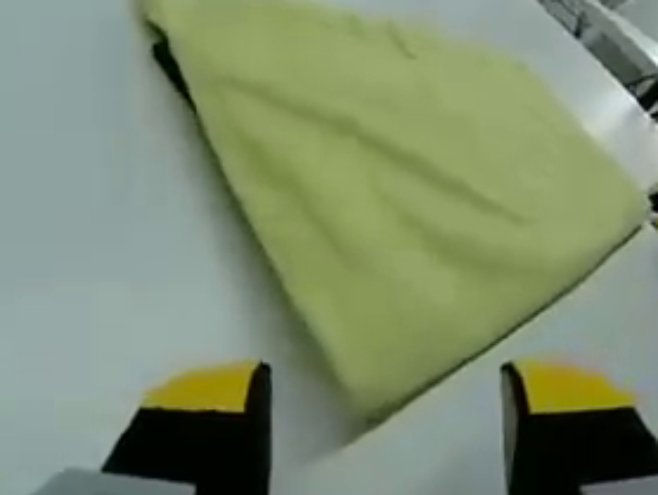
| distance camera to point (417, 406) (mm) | 158 |
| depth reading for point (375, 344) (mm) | 163 |
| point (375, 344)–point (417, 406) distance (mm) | 25 |
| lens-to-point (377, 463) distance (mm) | 139 |
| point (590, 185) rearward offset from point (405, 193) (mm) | 120 |
